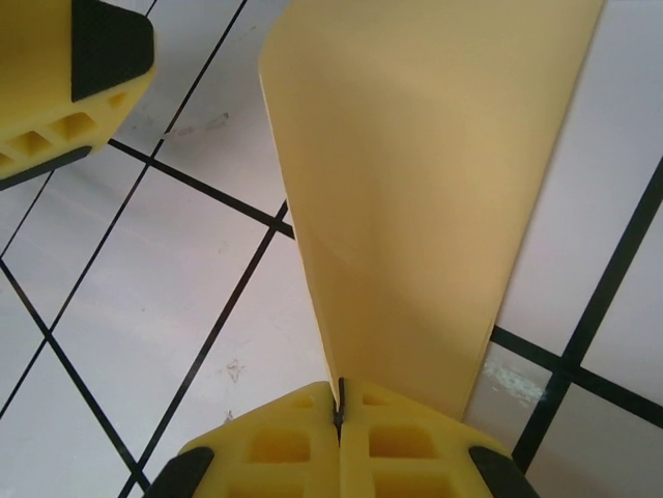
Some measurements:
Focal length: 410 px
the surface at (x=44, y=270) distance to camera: 22.7 cm
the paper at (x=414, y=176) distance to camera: 12.2 cm
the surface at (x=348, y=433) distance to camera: 6.7 cm
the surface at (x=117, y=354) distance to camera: 17.0 cm
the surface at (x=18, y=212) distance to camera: 27.1 cm
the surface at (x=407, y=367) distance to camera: 10.7 cm
